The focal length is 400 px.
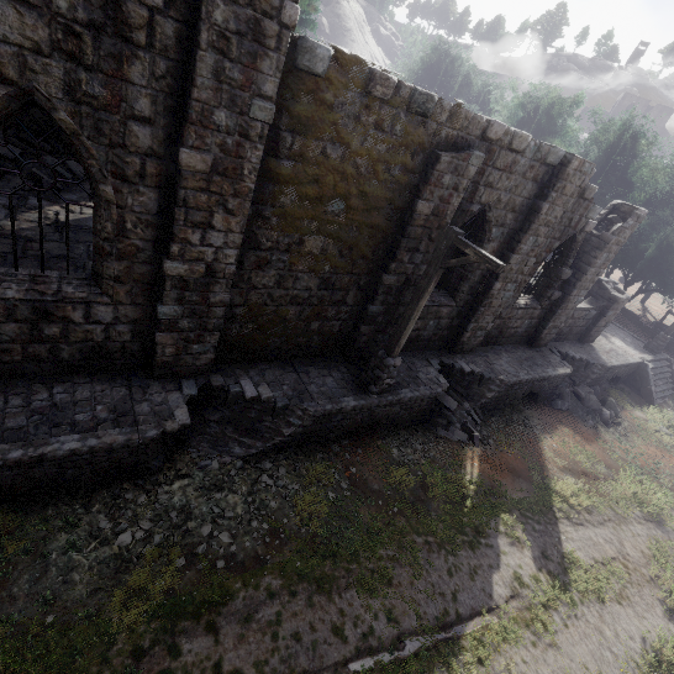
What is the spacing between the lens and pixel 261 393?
9.32 m

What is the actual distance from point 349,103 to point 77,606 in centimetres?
940

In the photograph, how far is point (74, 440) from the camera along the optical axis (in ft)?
22.3

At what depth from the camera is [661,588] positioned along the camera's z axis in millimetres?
10857

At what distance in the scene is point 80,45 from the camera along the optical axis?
493cm

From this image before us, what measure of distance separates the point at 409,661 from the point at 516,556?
14.6ft

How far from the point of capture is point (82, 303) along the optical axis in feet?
23.2

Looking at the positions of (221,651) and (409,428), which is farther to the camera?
(409,428)

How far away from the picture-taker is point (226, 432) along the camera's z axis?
9.40m

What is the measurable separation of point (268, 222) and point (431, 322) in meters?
7.07

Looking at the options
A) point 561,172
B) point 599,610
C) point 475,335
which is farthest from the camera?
point 475,335

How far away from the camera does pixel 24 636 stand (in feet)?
18.1

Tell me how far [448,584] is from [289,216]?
8.41m

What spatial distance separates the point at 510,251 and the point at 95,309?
1130 centimetres

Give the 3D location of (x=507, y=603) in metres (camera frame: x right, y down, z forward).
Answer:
(3.68, 5.72, 8.84)

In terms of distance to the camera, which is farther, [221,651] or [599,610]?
[599,610]

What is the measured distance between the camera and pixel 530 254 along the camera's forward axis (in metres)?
12.7

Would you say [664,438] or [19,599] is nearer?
[19,599]

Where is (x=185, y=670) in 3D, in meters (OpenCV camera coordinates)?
(-2.20, 4.82, 5.87)

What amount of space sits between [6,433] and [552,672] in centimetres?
1088

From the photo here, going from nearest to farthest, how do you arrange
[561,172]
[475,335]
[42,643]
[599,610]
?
[42,643] → [599,610] → [561,172] → [475,335]

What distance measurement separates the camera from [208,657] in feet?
20.0

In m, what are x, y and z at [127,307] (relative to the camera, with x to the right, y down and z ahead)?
(-4.07, -0.58, 7.57)
